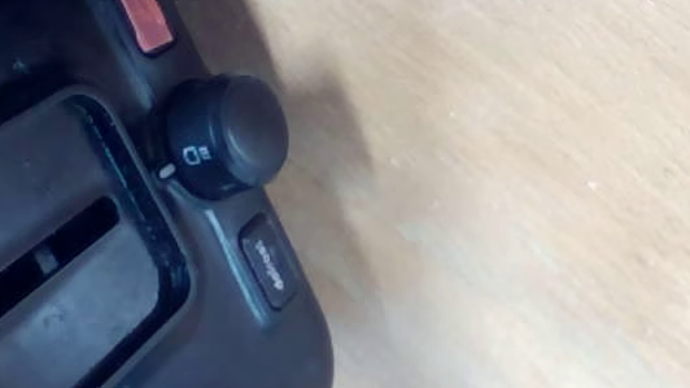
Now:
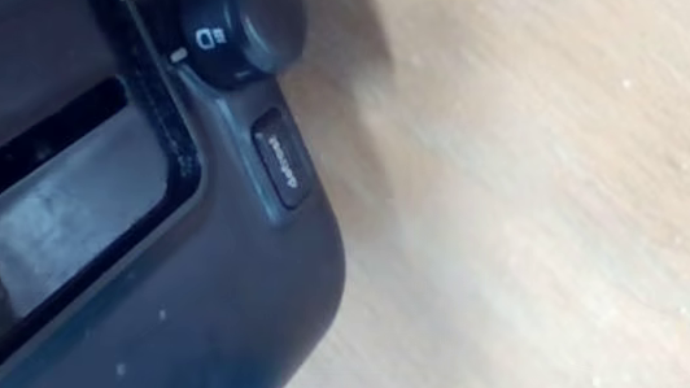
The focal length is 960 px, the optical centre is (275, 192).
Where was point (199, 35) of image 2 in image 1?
[185, 152]
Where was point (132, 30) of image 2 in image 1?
[123, 152]
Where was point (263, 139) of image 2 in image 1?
[250, 244]
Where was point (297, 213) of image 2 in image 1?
[284, 313]
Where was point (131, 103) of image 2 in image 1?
[123, 220]
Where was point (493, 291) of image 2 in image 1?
[478, 379]
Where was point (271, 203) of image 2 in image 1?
[259, 305]
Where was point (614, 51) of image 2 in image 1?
[578, 154]
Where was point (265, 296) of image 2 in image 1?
out of view
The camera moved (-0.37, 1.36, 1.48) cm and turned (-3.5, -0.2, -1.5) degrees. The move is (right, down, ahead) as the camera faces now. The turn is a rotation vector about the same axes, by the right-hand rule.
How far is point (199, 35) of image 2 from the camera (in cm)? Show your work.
Match in image 1: (185, 152)
Lens distortion: small
Without the rotation = (185, 152) rotated by (3.5, 0.2, 1.5) degrees = (190, 91)
Disparity in y = 91 - 35 = 56 px
Pixels from centre = 91 - 192 = -101 px
Depth = (focal length * move down - pixels from centre * move ahead) / disparity = (960 * 1.36 - (-101) * 1.48) / 56 = (1305.6 - (-149.48)) / 56 = 1455.08 / 56 = 26.0 cm
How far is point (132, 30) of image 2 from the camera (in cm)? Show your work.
Match in image 1: (123, 152)
Lens distortion: small
Without the rotation = (123, 152) rotated by (3.5, 0.2, 1.5) degrees = (128, 89)
Disparity in y = 89 - 30 = 59 px
Pixels from centre = 89 - 192 = -103 px
Depth = (focal length * move down - pixels from centre * move ahead) / disparity = (960 * 1.36 - (-103) * 1.48) / 59 = (1305.6 - (-152.44)) / 59 = 1458.04 / 59 = 24.7 cm
